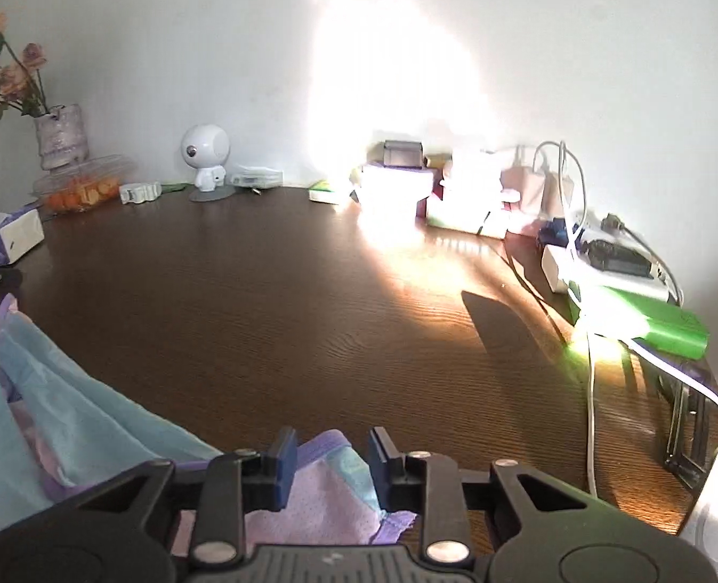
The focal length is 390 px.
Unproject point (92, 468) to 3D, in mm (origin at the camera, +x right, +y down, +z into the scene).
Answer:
(-159, 101, 180)

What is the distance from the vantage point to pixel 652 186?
44.6 cm

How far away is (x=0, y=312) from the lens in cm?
32.4

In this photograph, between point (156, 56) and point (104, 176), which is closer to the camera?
point (156, 56)

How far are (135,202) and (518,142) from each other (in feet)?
2.140

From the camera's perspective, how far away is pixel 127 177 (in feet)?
2.437

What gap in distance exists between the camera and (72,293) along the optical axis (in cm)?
37.3

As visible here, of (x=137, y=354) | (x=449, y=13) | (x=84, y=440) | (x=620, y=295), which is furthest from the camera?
(x=449, y=13)

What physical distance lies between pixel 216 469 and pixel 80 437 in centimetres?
19.5

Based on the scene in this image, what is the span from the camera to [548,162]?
1.632 ft

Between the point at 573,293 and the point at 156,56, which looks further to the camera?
the point at 156,56

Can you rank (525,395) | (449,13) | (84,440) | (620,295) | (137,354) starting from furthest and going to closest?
(449,13)
(620,295)
(137,354)
(525,395)
(84,440)

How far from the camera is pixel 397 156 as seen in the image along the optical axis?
0.520 meters

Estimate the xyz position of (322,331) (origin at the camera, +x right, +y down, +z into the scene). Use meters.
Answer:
(-0.029, 0.032, 0.314)

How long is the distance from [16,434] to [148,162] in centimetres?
71.9

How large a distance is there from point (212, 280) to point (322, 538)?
29.2 centimetres

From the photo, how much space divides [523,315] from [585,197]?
0.267m

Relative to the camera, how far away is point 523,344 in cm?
30.2

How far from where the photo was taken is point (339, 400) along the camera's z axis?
9.87 inches

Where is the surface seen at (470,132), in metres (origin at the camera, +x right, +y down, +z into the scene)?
(0.162, -0.232, 0.527)

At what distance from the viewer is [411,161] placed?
20.49 inches

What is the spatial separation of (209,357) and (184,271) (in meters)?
0.160

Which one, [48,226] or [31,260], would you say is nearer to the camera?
[31,260]
